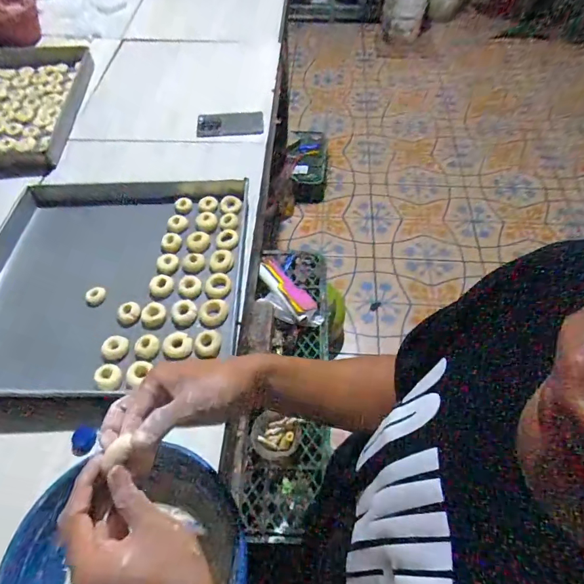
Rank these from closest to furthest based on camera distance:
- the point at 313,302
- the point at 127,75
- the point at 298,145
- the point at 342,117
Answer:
the point at 313,302 < the point at 127,75 < the point at 298,145 < the point at 342,117

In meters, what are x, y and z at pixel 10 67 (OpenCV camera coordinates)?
(-0.801, -0.638, 1.129)

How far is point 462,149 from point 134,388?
244.6 centimetres

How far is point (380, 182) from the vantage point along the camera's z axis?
2217mm

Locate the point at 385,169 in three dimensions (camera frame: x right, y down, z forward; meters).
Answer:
(0.535, -0.700, 2.268)

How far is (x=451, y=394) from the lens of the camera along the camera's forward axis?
0.990 ft

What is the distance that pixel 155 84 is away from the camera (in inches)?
49.28

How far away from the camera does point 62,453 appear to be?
2.122 ft

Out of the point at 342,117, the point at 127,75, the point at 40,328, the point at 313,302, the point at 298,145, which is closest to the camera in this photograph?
the point at 40,328

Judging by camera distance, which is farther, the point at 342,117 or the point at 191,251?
the point at 342,117

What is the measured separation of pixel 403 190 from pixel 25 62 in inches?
68.48

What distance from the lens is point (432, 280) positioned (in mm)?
1832

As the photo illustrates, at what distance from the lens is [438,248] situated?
75.07 inches

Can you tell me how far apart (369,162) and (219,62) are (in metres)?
1.216

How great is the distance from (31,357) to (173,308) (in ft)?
0.886

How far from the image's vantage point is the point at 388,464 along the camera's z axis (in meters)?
0.333

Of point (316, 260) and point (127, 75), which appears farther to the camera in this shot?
point (127, 75)

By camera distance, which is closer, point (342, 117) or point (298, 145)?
point (298, 145)

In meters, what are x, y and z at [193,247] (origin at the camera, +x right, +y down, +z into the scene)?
(-0.188, -0.084, 0.754)

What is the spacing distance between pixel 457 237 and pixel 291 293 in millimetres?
1391

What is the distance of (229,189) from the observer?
808mm

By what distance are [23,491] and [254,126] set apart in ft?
2.788

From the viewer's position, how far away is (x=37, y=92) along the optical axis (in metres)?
1.056
